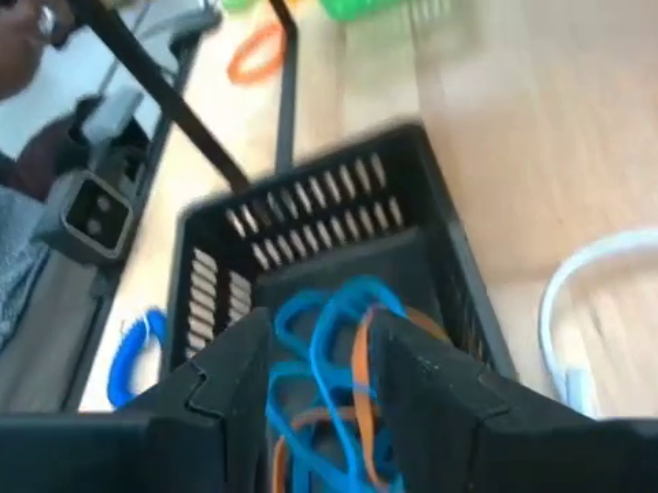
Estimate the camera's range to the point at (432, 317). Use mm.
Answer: 187 mm
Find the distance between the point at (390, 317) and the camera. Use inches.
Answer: 4.0 in
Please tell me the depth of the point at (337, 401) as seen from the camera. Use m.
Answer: 0.178 m
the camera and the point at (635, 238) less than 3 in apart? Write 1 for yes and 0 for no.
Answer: 0
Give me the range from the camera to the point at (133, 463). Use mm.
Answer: 34 mm
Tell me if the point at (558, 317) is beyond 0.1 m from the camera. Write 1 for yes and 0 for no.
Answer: 1
